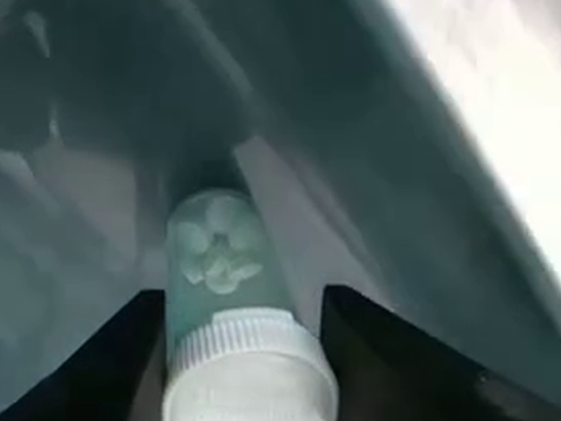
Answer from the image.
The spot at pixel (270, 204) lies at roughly 6.2 inches from the camera.
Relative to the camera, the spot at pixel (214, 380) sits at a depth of 3.7 inches.
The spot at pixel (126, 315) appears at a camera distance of 3.6 inches.
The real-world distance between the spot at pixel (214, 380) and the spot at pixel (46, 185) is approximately 2.9 inches.
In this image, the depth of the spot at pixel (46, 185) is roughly 5.8 inches.
